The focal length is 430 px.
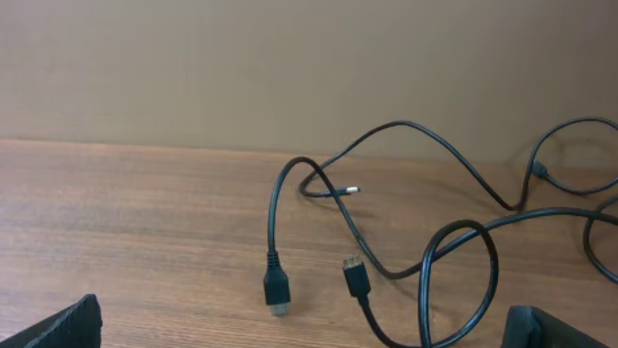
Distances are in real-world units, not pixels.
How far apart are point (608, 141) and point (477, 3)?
0.269 meters

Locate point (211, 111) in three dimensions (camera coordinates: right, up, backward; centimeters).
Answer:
(-14.3, 9.2, -62.8)

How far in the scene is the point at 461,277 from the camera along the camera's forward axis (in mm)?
393

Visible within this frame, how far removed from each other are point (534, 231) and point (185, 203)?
396 millimetres

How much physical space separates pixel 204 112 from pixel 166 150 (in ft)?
0.278

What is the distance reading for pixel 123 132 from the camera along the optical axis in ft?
2.173

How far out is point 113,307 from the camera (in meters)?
0.354

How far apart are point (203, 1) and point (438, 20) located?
304mm

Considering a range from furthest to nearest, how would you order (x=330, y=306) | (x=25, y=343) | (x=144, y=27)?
1. (x=144, y=27)
2. (x=330, y=306)
3. (x=25, y=343)

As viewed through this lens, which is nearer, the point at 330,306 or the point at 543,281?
the point at 330,306

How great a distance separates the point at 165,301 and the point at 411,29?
0.427m

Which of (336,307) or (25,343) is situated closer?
(25,343)

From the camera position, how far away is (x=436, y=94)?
1.898 feet

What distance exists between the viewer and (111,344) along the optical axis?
0.321m

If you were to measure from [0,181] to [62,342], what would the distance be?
0.594m

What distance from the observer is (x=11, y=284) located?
0.378 m

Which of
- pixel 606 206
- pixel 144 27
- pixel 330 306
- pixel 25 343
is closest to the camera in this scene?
pixel 25 343

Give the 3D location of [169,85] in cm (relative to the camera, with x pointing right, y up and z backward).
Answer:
(-20.2, 12.9, -61.7)

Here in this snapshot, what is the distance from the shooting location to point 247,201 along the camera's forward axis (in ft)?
1.687

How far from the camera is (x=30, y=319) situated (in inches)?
13.45

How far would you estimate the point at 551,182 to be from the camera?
1.852 feet

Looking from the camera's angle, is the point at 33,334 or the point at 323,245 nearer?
the point at 33,334

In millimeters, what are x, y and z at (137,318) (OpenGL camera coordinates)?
(-138, -116, -344)
